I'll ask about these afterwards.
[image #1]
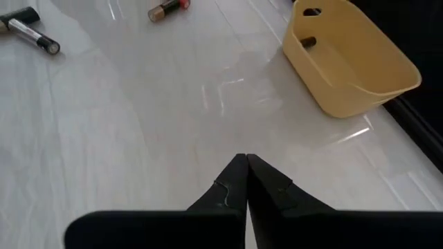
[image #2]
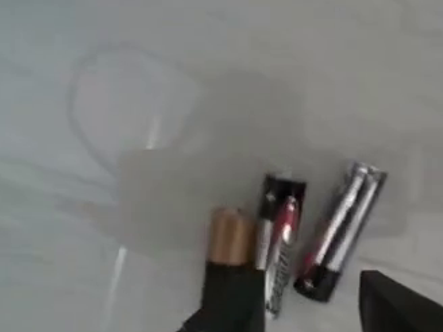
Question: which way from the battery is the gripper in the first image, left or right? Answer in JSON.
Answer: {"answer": "right"}

